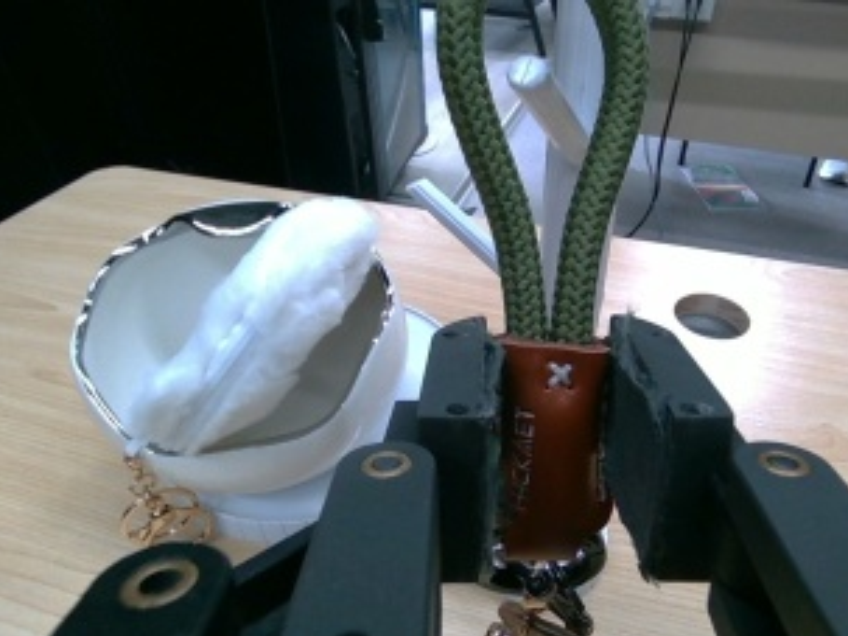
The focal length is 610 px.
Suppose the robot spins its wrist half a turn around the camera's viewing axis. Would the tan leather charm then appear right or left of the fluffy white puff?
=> left
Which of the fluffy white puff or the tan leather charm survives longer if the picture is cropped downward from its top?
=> the tan leather charm
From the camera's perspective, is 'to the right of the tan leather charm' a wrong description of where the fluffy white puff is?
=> yes
